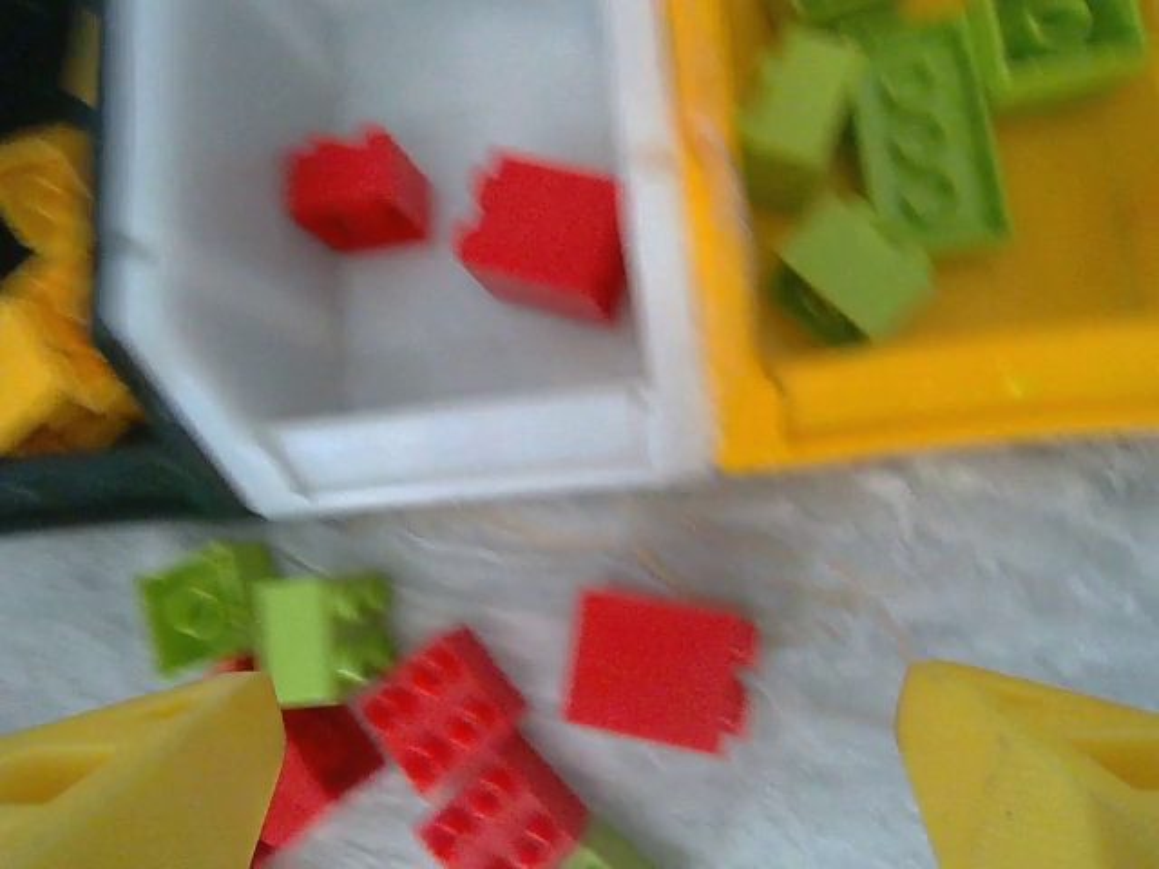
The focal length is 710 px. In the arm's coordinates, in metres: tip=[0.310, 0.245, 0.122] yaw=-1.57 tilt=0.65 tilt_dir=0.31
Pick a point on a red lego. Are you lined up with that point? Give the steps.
Red lego: at (658, 661)
Spot straight below the gripper: (661, 640)
Offset right in the picture ≈ -0.001 m
Offset up in the picture ≈ -0.005 m
Picture right, in the arm's axes = (cos(yaw), sin(yaw)) = (cos(-1.57), sin(-1.57)) = (0.001, -1.000)
Picture up, in the arm's axes = (-sin(yaw), cos(yaw)) = (1.000, 0.001)
Move = offset right * picture right + offset up * picture up = -0.001 * (0.001, -1.000) + (-0.005) * (1.000, 0.001) = (-0.005, 0.001) m
New position = tip + move = (0.310, 0.245) + (-0.005, 0.001) = (0.305, 0.246) m
Distance to move = sqrt((-0.005)^2 + 0.001^2) = 0.005 m
Lined up (within 0.02 m)? 0.005 < 0.02, so yes
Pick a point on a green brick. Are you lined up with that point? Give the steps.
Green brick: at (928, 149)
Spot straight below the gripper: (661, 640)
Offset right in the picture ≈ 0.072 m
Offset up in the picture ≈ 0.121 m
Picture right, in the arm's axes = (cos(yaw), sin(yaw)) = (cos(-1.57), sin(-1.57)) = (0.001, -1.000)
Picture up, in the arm's axes = (-sin(yaw), cos(yaw)) = (1.000, 0.001)
Move = offset right * picture right + offset up * picture up = 0.072 * (0.001, -1.000) + 0.121 * (1.000, 0.001) = (0.121, -0.072) m
New position = tip + move = (0.310, 0.245) + (0.121, -0.072) = (0.431, 0.173) m
Distance to move = sqrt(0.121^2 + (-0.072)^2) = 0.141 m
Lined up (within 0.02 m)? 0.141 >= 0.02, so no
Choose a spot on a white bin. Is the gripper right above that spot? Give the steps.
White bin: at (339, 381)
Spot straight below the gripper: (661, 640)
Offset right in the picture ≈ -0.101 m
Offset up in the picture ≈ 0.075 m
Picture right, in the arm's axes = (cos(yaw), sin(yaw)) = (cos(-1.57), sin(-1.57)) = (0.001, -1.000)
Picture up, in the arm's axes = (-sin(yaw), cos(yaw)) = (1.000, 0.001)
Move = offset right * picture right + offset up * picture up = -0.101 * (0.001, -1.000) + 0.075 * (1.000, 0.001) = (0.075, 0.101) m
New position = tip + move = (0.310, 0.245) + (0.075, 0.101) = (0.385, 0.346) m
Distance to move = sqrt(0.075^2 + 0.101^2) = 0.126 m
Lined up (within 0.02 m)? 0.126 >= 0.02, so no
